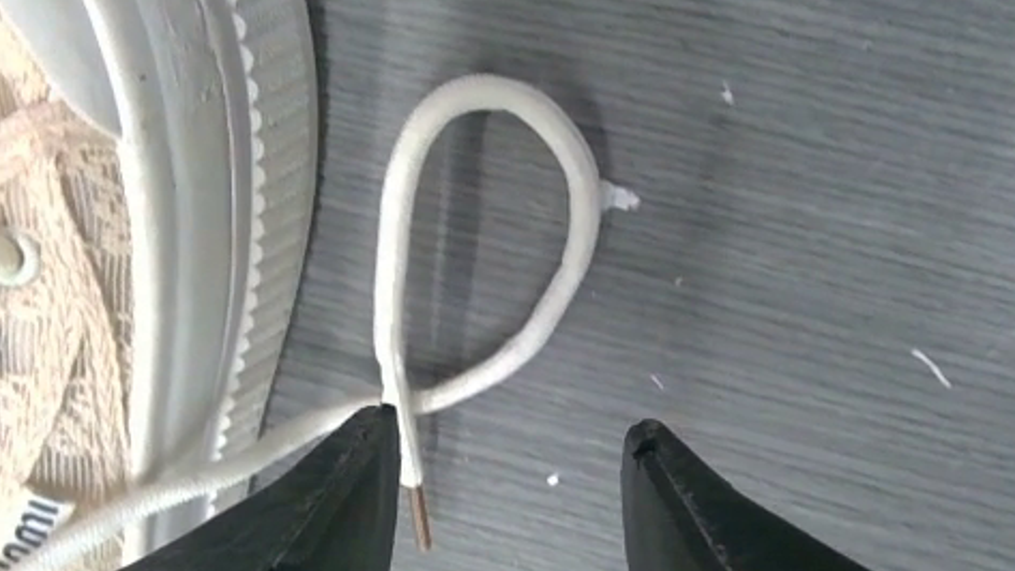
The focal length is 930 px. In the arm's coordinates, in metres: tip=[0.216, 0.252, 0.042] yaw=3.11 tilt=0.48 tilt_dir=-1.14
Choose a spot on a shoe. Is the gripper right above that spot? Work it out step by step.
Shoe: pixel (97, 46)
Going straight down, the gripper lands at: (547, 349)
Error right in the image ≈ -0.050 m
Error up in the image ≈ 0.062 m
Image right, in the arm's axes = (cos(yaw), sin(yaw)) = (cos(3.11), sin(3.11)) = (-1.000, 0.032)
Image up, in the arm's axes = (-sin(yaw), cos(yaw)) = (-0.032, -1.000)
Move = error right × image right + error up × image up = -0.050 × (-1.000, 0.032) + 0.062 × (-0.032, -1.000) = (0.048, -0.064) m
Goal = tip + move = (0.216, 0.252) + (0.048, -0.064) = (0.264, 0.188) m
Length of the move = √(0.048² + (-0.064)²) = 0.080 m
Lined up (within 0.02 m)? 0.080 ≥ 0.02, so no
